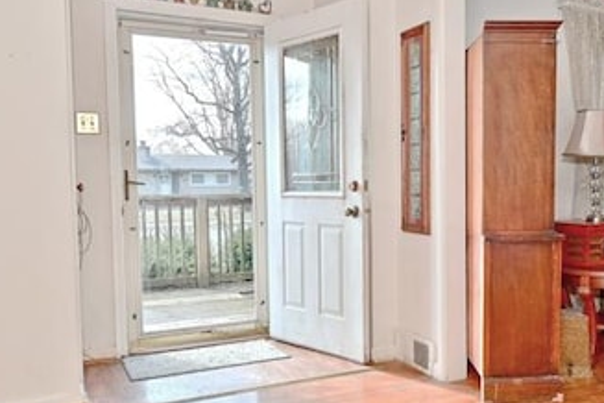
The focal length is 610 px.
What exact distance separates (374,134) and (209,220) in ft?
9.80

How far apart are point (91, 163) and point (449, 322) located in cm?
232

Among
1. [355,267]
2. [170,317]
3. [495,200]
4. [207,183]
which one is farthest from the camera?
[207,183]

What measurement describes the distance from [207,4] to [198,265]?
2.85 meters

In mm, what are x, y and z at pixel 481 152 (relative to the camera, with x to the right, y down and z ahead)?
(876, -238, 2905)

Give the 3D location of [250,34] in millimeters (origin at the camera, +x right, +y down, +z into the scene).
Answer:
(-333, -1146, 4364)

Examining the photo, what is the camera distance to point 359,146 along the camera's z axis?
355 cm

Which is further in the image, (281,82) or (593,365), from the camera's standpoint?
(281,82)

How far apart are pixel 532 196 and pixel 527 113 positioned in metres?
0.40

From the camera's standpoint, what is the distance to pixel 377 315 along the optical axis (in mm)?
3603

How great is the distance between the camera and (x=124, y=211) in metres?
4.00

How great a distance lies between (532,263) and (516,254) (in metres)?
0.09

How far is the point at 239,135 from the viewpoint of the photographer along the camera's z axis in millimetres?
5998

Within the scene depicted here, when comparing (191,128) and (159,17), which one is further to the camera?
(191,128)

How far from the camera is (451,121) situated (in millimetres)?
3160

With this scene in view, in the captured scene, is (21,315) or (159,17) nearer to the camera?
(21,315)

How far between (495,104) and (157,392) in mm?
2228

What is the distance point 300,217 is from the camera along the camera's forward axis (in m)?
3.95

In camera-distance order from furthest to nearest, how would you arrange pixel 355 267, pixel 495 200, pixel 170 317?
pixel 170 317 → pixel 355 267 → pixel 495 200

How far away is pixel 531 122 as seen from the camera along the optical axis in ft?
9.24

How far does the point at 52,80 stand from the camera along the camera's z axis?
3.01m

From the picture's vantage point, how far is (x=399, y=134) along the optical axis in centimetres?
355

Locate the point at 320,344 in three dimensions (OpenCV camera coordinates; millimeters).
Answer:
(125, 893, 3805)
